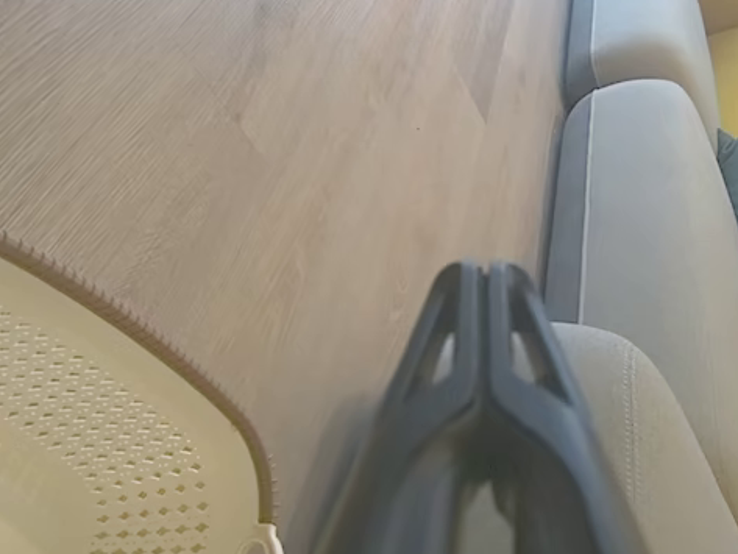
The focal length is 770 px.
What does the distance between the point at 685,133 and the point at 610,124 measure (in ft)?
0.566

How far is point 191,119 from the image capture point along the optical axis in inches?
29.36

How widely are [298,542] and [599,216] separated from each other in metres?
0.917

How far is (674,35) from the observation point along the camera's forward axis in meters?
1.788

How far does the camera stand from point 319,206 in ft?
2.951

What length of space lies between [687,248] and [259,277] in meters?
0.827

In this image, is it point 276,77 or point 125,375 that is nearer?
point 125,375

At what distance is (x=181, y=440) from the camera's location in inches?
21.10

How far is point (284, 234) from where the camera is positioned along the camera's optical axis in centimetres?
83.5

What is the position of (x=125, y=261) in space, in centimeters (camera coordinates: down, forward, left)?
(-1.5, 65.6, 19.2)

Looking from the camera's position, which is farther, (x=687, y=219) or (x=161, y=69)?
(x=687, y=219)

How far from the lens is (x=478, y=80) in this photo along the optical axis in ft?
4.646

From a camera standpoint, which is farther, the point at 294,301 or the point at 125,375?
the point at 294,301

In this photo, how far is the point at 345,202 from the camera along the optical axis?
37.36 inches

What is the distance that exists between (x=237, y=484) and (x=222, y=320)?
229 millimetres

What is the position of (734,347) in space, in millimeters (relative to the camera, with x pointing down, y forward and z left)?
(123, 1221, -610)

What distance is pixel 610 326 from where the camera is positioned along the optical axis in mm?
1231

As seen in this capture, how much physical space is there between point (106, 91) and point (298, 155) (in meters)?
0.252

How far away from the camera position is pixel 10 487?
1.763ft

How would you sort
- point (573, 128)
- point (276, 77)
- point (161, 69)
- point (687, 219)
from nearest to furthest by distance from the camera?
point (161, 69), point (276, 77), point (687, 219), point (573, 128)

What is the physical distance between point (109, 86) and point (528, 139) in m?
1.077

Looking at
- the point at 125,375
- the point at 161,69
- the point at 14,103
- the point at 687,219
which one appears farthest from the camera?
the point at 687,219

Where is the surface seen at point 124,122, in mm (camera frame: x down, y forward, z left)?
(-132, 678, 205)
